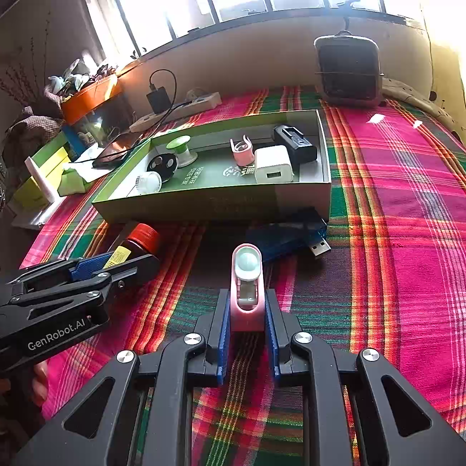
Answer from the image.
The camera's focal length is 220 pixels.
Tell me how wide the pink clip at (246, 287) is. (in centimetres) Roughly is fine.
2
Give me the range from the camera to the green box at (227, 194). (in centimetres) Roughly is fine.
16
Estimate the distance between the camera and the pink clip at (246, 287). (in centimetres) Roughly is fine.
12
